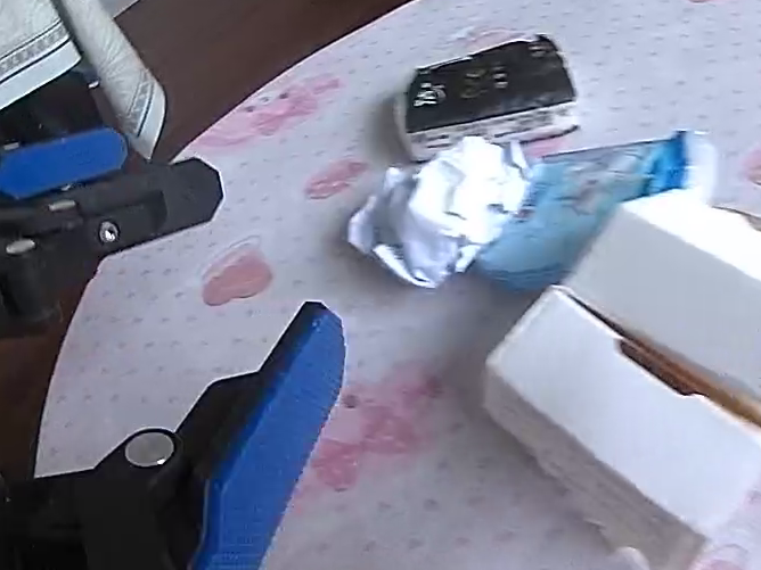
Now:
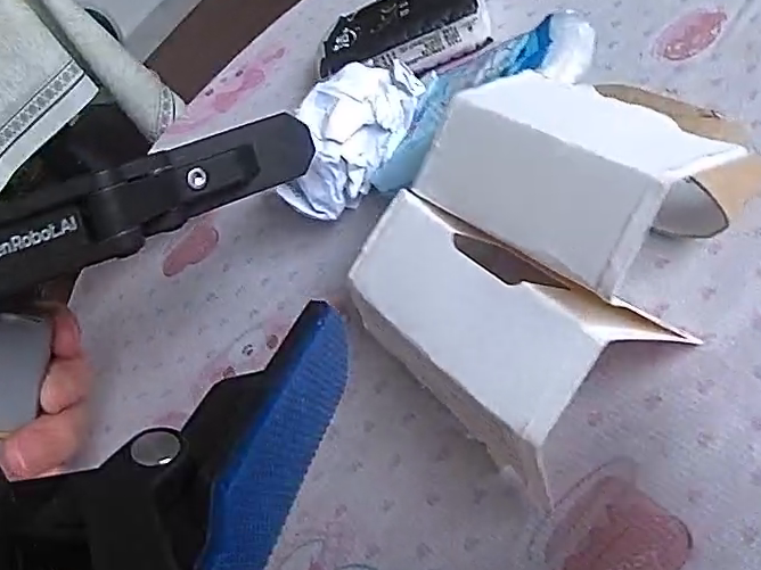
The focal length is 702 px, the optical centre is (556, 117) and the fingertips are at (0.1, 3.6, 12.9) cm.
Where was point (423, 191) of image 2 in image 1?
[577, 291]
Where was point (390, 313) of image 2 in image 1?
[545, 407]
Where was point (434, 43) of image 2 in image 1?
[527, 122]
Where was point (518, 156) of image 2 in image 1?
[686, 274]
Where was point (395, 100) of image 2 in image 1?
[517, 183]
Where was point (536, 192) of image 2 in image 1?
[699, 309]
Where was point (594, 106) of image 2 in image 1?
[747, 236]
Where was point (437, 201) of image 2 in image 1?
[592, 304]
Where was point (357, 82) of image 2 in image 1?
[481, 158]
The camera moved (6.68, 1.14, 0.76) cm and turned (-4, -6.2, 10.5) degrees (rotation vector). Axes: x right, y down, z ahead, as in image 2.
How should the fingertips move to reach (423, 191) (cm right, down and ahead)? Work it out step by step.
In image 1: (577, 291)
Lens distortion: small
Without the rotation = (577, 291) rotated by (4, 6.2, -10.5) degrees = (679, 228)
Parallax in x = 679 - 423 = 256 px
Pixels from centre = 679 - 556 = 123 px
Depth = (focal length × move right - pixels from centre × move ahead) / parallax = (702 × 6.68 - 123 × 0.76) / 256 = (4689.36 - 93.48) / 256 = 4595.88 / 256 = 18.0 cm
Right of the camera = (x - centre x) × depth / focal length = (423 - 556) × 18.0 / 702 = -3.4 cm
Down from the camera = (y - centre y) × depth / focal length = (191 - 117) × 18.0 / 702 = 1.9 cm
Offset = (right, down, depth) - fingertips = (-3.4, 1.9, 18.0) - (0.1, 3.6, 12.9) = (-3.5, -1.7, 5.1) cm
Would closing now pinch that exact spot? no
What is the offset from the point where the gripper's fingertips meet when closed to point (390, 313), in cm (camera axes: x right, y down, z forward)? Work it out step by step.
In image 1: (545, 407)
Lens distortion: large, but it mostly cancels out here
Without the rotation = (545, 407) rotated by (4, 6.2, -10.5) degrees = (668, 344)
Parallax in x = 668 - 390 = 278 px
Pixels from centre = 668 - 556 = 112 px
Depth = (focal length × move right - pixels from centre × move ahead) / parallax = (702 × 6.68 - 112 × 0.76) / 278 = (4689.36 - 85.12) / 278 = 4604.24 / 278 = 16.6 cm
Right of the camera ≈ -4.1 cm
Down from the camera ≈ 4.8 cm
Offset = (right, down, depth) - fingertips = (-4.1, 4.8, 16.6) - (0.1, 3.6, 12.9) = (-4.2, 1.2, 3.7) cm
Would closing now pinch that exact spot? no
